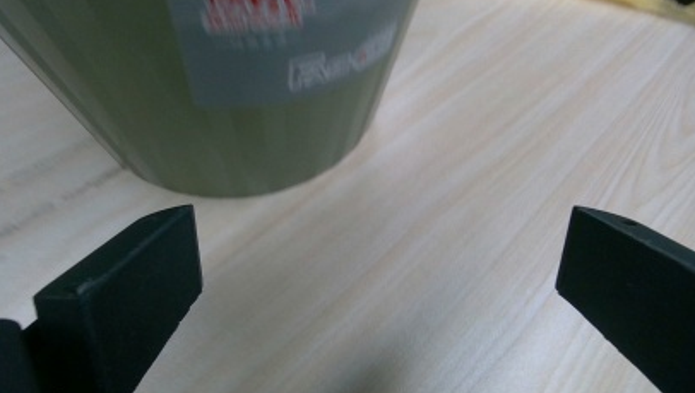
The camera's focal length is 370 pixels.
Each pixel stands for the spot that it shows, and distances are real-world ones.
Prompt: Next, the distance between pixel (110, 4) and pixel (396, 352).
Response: I get 15.1cm.

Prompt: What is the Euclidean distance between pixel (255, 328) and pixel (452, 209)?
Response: approx 11.1cm

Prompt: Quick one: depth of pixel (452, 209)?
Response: Somewhere near 19.2cm.

